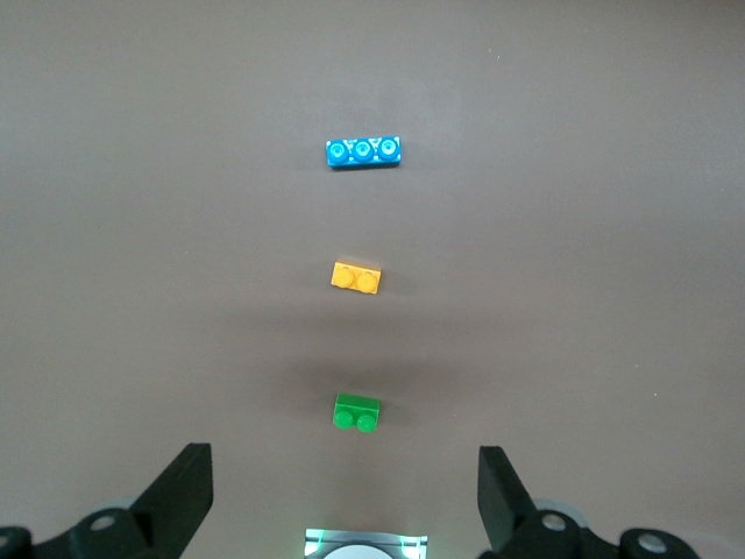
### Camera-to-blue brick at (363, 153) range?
Around 56.7 cm.

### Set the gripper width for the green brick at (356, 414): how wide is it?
Around 4.4 cm.

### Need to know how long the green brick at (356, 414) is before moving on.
Around 6.2 cm.

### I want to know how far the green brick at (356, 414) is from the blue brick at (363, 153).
Around 35.3 cm.

